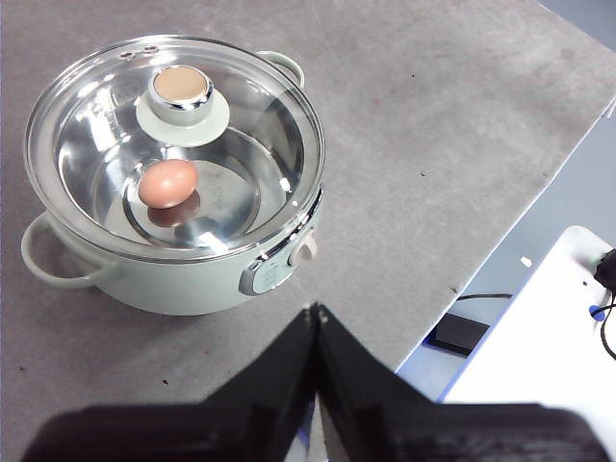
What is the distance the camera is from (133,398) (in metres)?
0.40

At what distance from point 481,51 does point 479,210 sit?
327 millimetres

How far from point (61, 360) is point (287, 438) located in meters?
0.40

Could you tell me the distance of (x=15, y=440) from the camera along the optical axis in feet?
1.20

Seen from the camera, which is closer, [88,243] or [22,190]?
[88,243]

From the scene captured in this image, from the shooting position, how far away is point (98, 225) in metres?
0.33

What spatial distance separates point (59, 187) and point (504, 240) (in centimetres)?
51.1

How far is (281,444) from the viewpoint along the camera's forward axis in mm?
79

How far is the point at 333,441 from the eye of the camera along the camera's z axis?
0.315ft

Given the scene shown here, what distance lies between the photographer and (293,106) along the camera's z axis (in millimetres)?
431

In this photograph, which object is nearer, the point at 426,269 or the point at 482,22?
the point at 426,269

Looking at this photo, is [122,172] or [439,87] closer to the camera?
[122,172]

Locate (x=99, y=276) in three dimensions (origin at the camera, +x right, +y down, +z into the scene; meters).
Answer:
(-0.160, 0.034, 0.326)

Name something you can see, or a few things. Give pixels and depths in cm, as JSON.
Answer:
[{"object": "white stand", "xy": [539, 357], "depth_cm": 47.7}, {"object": "brown-orange egg", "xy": [168, 184], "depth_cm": 37.8}, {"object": "lid", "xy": [280, 126], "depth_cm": 44.8}, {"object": "pot", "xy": [184, 283], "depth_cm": 34.8}]

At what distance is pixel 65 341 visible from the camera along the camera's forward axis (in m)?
0.41

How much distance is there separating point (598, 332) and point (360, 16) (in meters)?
0.58

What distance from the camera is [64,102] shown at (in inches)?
14.55

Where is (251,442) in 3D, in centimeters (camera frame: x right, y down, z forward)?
(-0.8, 2.6, 5.5)
